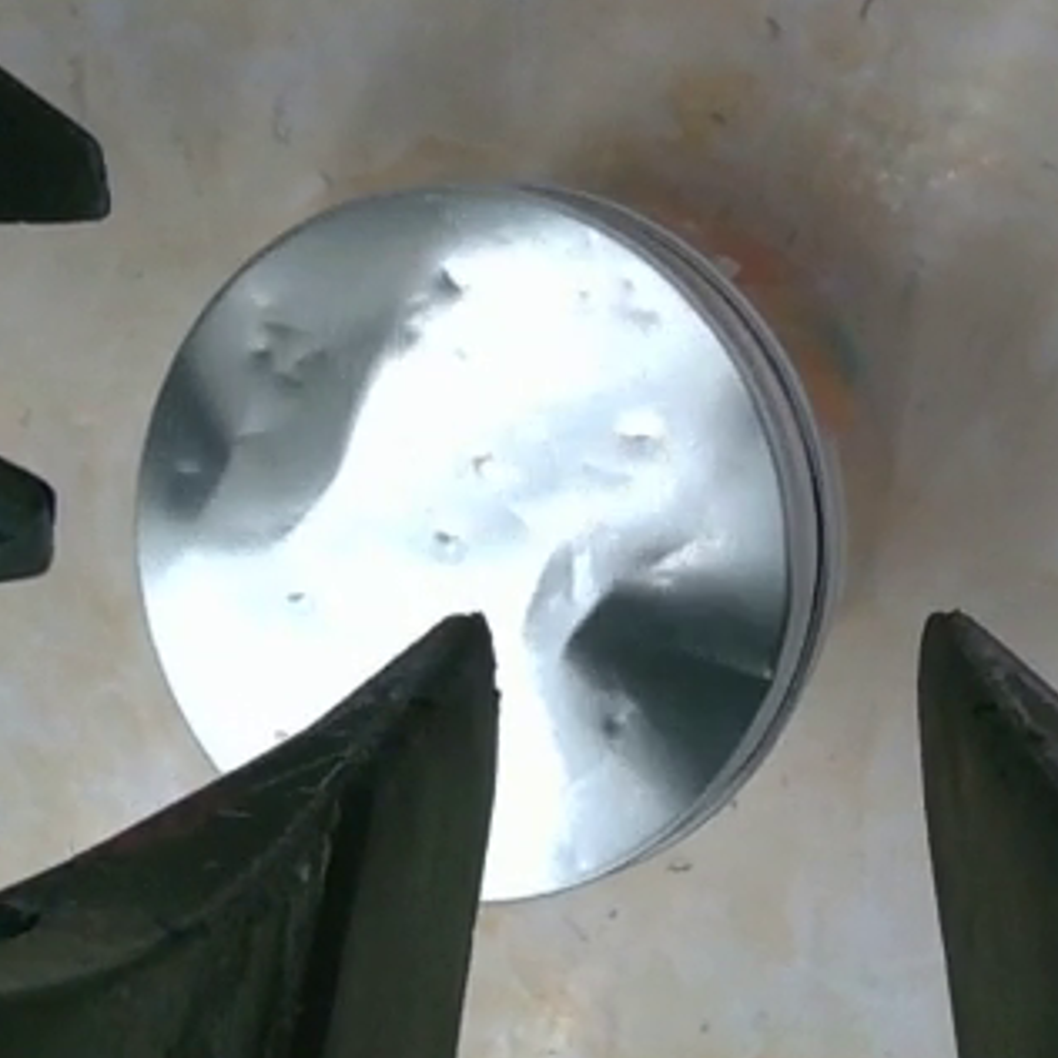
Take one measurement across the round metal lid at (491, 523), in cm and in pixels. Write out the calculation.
True span ≈ 8.2 cm
Opposite edges: (175, 367), (799, 676)
Span in pixels = √((799 - 175)² + (676 - 367)²) = 696 px
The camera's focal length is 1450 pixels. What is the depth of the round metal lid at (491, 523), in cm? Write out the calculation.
Depth = focal length · true span / span in pixels = 1450 · 8.2 / 696 = 17.1 cm
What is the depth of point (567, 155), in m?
0.225
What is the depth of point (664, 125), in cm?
22.0
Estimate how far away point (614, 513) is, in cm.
15.8
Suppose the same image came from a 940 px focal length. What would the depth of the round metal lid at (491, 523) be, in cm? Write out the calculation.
Depth = focal length · true span / span in pixels = 940 · 8.2 / 696 = 11.1 cm
